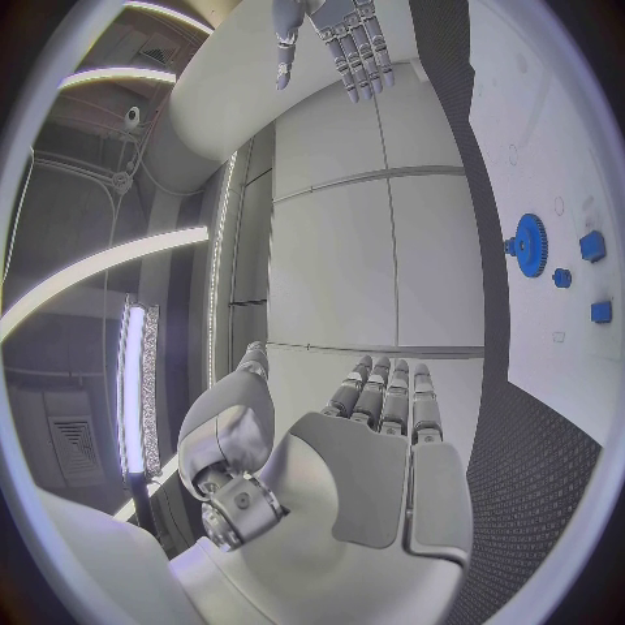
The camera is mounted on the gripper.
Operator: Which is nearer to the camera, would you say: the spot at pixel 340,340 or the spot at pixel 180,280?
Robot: The nearer to the camera, of the spot at pixel 340,340 and the spot at pixel 180,280, is the spot at pixel 340,340.
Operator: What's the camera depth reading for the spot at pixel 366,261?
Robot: The photo places the spot at pixel 366,261 at a depth of 38.5 inches.
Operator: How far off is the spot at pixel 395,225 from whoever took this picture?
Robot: The photo places the spot at pixel 395,225 at a depth of 36.4 inches.
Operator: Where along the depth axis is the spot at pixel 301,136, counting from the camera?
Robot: In this image, the depth of the spot at pixel 301,136 is roughly 45.5 inches.
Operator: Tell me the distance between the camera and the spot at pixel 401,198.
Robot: The distance from the camera to the spot at pixel 401,198 comes out to 35.6 inches.
